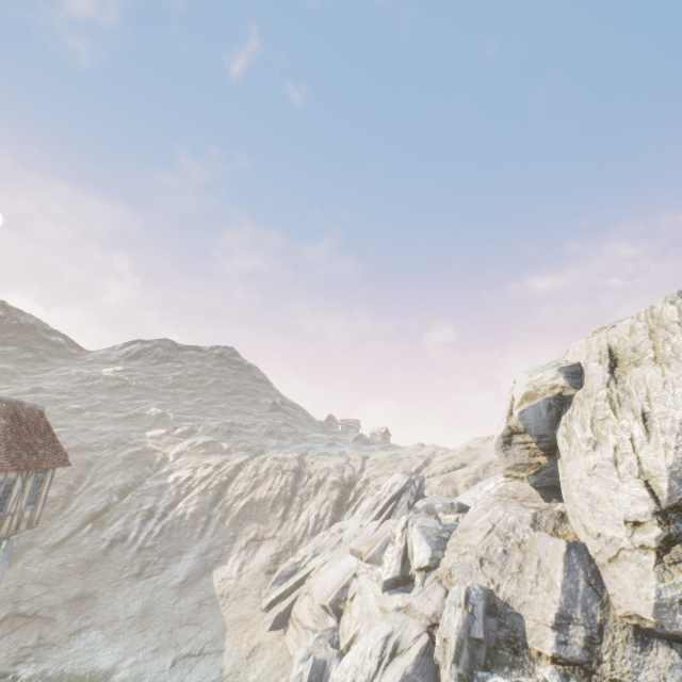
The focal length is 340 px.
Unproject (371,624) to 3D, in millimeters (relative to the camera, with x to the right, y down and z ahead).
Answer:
(1900, 17762, 21328)

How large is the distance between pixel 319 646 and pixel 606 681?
15.6 metres

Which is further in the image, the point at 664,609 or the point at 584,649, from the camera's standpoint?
the point at 584,649

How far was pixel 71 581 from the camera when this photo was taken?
28656mm

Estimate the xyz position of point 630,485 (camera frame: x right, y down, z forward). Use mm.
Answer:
(12442, 6209, 14664)

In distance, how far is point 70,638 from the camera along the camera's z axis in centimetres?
2370

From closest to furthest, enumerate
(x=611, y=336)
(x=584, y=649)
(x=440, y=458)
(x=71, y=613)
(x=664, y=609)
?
(x=664, y=609) → (x=584, y=649) → (x=611, y=336) → (x=71, y=613) → (x=440, y=458)

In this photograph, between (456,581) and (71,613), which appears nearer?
(456,581)

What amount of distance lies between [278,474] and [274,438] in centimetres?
2431

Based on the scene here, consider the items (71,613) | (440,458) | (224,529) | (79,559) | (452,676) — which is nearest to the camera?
(452,676)

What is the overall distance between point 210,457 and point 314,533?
2595cm

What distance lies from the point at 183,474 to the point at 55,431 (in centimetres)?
2300

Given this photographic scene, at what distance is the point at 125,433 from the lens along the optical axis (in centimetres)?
5812

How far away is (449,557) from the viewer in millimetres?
21766

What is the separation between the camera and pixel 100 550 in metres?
32.1

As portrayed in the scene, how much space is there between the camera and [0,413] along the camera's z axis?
1587cm

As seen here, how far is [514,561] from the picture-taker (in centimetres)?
1908

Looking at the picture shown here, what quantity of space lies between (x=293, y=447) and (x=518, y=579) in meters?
54.5

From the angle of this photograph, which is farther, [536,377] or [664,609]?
[536,377]

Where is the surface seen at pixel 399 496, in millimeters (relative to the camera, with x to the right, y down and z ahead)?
(5378, 14358, 31578)

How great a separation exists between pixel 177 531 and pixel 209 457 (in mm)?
19673

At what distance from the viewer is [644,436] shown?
14.9m

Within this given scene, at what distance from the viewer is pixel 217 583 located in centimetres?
3080
